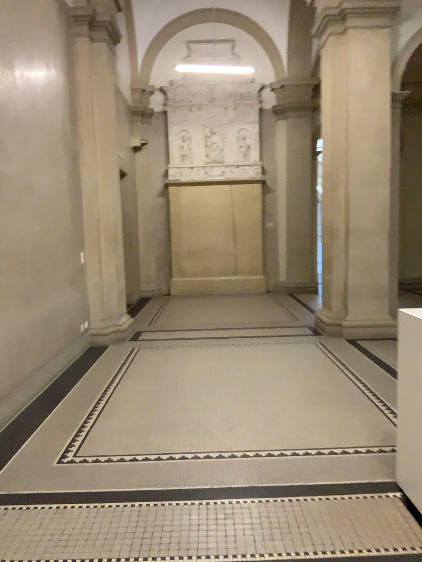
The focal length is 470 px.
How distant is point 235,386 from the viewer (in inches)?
170

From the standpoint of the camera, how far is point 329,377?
14.7 feet

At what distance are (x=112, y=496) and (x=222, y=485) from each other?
609 mm

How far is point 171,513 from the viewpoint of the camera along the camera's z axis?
95.0 inches

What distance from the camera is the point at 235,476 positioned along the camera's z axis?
2.75 meters

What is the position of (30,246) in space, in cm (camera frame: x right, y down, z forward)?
(-163, -30, 425)

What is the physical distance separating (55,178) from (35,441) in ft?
9.06

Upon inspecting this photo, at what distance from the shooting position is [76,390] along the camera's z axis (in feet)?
14.2

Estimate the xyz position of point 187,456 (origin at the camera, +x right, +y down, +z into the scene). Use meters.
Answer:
(-0.16, 1.13, 3.01)

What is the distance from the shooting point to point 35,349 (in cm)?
423

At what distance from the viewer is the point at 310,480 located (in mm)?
2686

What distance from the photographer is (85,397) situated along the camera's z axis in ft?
13.6

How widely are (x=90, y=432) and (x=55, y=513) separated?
979 mm

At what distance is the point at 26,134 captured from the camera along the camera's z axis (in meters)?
4.17

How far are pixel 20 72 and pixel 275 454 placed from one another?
368 centimetres

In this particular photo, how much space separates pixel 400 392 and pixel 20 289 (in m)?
3.05

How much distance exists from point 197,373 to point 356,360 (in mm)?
1681

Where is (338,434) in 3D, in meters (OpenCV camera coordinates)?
(0.87, 1.07, 3.24)
